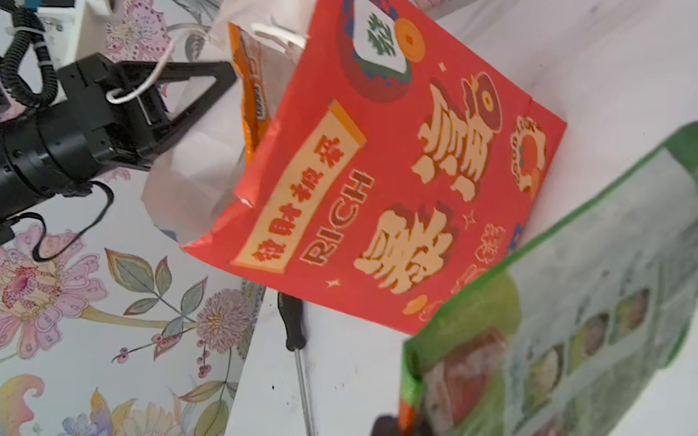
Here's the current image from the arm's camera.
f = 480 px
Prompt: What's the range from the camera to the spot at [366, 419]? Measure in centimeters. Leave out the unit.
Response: 49.9

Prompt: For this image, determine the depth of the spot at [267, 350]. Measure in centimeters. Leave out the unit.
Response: 70.8

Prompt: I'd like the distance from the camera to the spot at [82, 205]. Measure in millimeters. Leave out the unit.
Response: 694

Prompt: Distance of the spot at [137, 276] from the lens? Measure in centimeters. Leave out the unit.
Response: 73.2

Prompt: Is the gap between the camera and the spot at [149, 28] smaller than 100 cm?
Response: yep

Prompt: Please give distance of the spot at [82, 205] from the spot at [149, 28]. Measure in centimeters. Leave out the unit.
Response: 26.1

